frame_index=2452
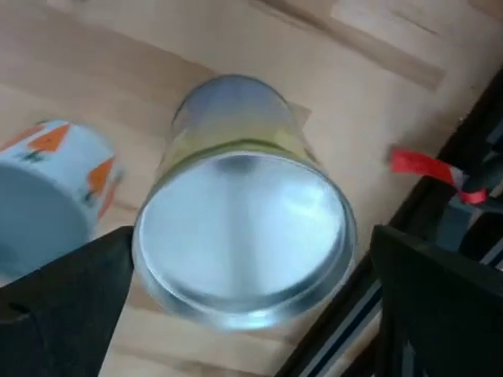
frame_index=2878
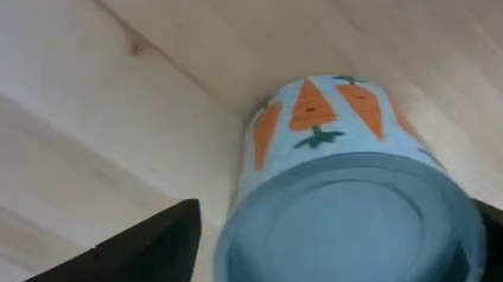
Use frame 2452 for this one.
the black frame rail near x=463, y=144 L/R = right
